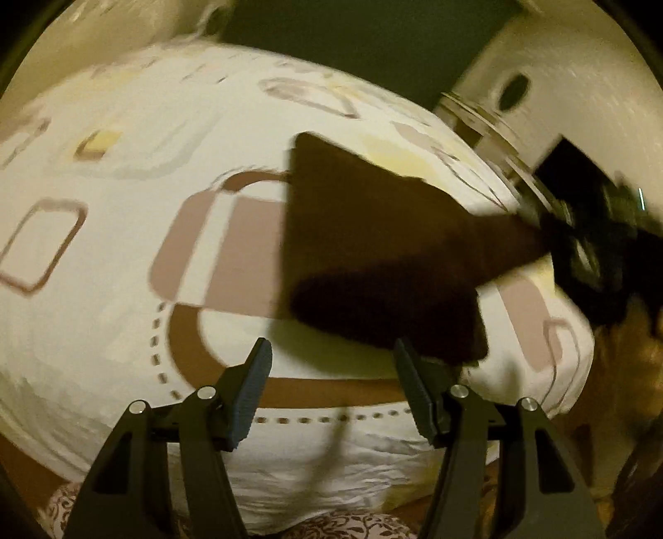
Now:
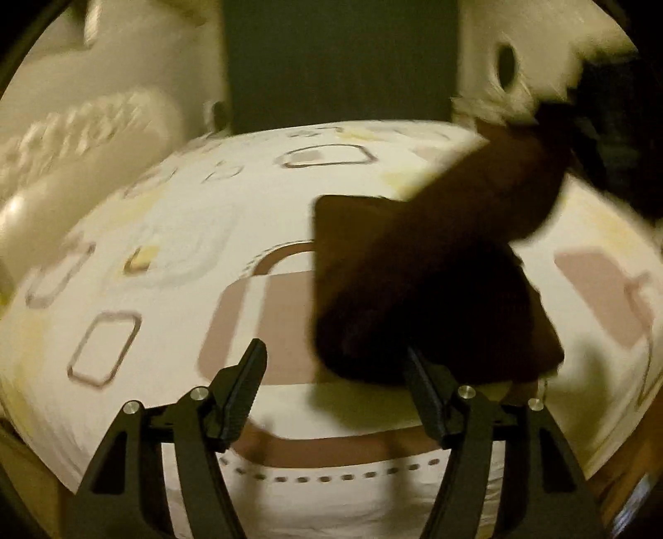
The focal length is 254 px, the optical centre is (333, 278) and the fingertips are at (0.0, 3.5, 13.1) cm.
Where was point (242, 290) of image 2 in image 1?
[207, 204]
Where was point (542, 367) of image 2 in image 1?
[468, 358]
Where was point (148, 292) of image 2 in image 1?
[100, 183]
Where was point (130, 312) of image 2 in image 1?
[75, 202]
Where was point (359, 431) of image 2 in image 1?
[313, 375]
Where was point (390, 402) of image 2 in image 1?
[344, 351]
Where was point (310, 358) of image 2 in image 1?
[271, 290]
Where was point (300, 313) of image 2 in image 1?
[268, 242]
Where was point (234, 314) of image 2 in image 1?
[196, 228]
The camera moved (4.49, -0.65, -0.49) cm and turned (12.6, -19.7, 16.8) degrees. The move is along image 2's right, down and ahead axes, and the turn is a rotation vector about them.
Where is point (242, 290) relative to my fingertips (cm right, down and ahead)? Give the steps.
In image 1: (207, 204)
Lens distortion: too large to triangulate
Depth ≈ 24.3 cm
Right of the camera ≈ -9.1 cm
Down from the camera ≈ 1.2 cm
From the fingertips = (right, down, depth) - fingertips = (-9.1, 1.2, 24.3) - (0.0, 3.5, 13.1) = (-9.1, -2.3, 11.2) cm
Between the fingers? no
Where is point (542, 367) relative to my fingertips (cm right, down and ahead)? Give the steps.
In image 1: (468, 358)
Lens distortion: too large to triangulate
Depth ≈ 13.8 cm
Right of the camera ≈ 16.3 cm
Down from the camera ≈ 7.0 cm
From the fingertips = (right, down, depth) - fingertips = (16.3, 7.0, 13.8) - (0.0, 3.5, 13.1) = (16.3, 3.5, 0.7) cm
Between the fingers? no
